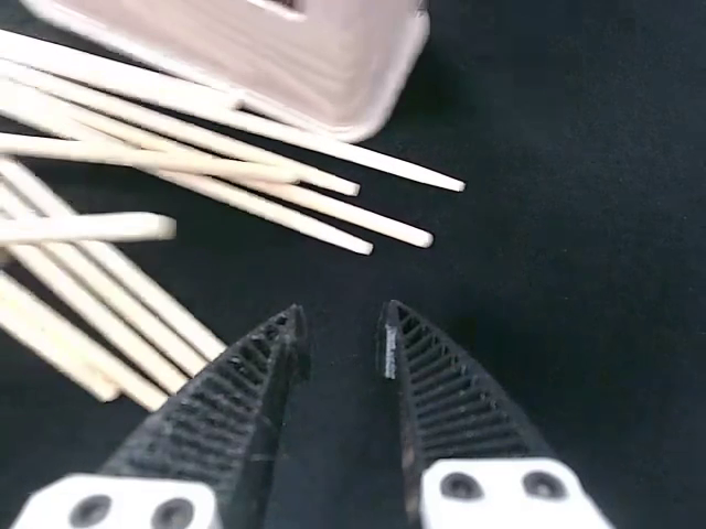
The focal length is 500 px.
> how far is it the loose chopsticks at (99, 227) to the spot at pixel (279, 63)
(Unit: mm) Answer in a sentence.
I get 82mm.
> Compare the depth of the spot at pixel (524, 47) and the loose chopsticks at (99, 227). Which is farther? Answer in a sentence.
The spot at pixel (524, 47) is the more distant one.
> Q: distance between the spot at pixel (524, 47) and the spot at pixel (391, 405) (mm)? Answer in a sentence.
It comes to 148mm.
